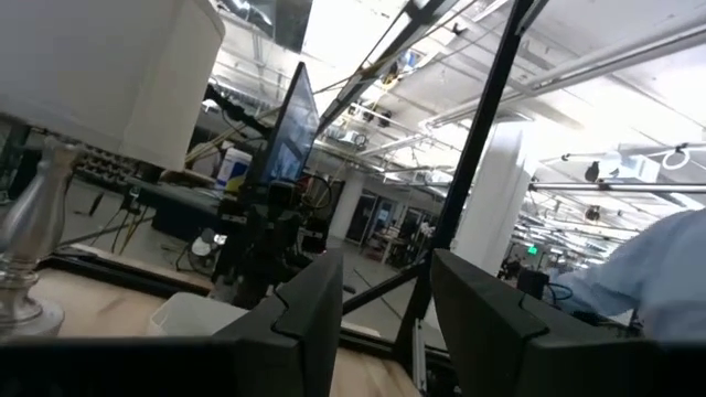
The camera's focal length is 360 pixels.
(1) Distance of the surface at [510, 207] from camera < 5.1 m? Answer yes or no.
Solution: Yes.
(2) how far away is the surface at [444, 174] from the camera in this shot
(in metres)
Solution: 5.20 m.
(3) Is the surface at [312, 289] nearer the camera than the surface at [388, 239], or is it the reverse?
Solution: The surface at [312, 289].
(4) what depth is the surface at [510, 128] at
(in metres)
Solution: 3.77 m.
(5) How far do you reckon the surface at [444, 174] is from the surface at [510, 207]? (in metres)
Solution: 1.75 m.
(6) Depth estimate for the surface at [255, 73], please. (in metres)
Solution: 4.58 m.
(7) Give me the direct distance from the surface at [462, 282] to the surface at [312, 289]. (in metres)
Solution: 0.03 m.
